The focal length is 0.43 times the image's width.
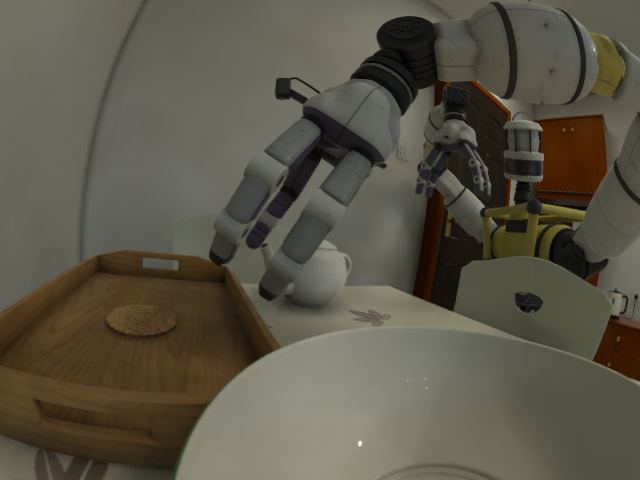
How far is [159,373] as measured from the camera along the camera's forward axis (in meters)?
0.206

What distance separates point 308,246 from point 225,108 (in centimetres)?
98.2

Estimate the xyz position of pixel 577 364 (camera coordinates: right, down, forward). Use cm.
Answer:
(19.0, 9.2, 12.2)

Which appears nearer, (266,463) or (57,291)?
(266,463)

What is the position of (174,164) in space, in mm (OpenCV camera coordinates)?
(-552, -287, 909)

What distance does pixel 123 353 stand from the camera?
215 mm

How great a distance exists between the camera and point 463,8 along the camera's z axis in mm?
1294

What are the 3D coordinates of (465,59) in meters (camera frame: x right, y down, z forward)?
(0.182, -0.226, 0.256)

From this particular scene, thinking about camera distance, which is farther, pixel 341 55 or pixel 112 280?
pixel 341 55

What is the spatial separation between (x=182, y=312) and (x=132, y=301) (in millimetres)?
90

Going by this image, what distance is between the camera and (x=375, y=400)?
0.549ft

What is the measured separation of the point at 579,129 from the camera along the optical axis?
1.522 m

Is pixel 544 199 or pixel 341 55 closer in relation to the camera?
pixel 341 55

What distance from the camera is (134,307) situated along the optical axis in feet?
1.045

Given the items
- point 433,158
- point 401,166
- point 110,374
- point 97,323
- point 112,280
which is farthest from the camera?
point 401,166

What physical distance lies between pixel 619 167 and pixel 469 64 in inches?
16.58

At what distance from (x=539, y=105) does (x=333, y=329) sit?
3.401 meters

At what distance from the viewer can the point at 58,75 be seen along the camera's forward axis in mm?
383

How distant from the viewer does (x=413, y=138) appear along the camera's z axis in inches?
54.72

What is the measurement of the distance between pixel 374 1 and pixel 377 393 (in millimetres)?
1859

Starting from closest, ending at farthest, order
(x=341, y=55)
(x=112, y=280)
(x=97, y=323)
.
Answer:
(x=97, y=323), (x=112, y=280), (x=341, y=55)

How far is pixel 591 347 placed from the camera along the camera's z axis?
30.8 centimetres

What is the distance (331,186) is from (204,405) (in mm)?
184
